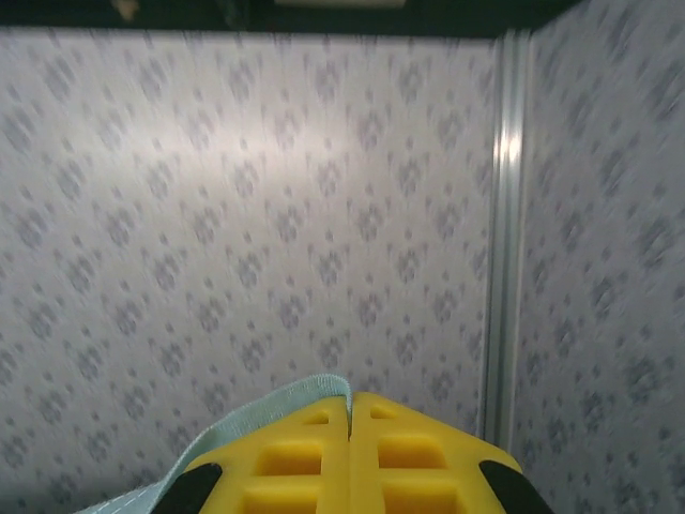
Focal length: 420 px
The z-distance from the camera to the point at (152,302) is 59 cm.
Looking through the camera, the point at (46,290) is about 57 cm away.
The patterned wall at (268,214) sits 59 cm from the camera.
The camera is separated from the point at (587,210) by 46 cm.
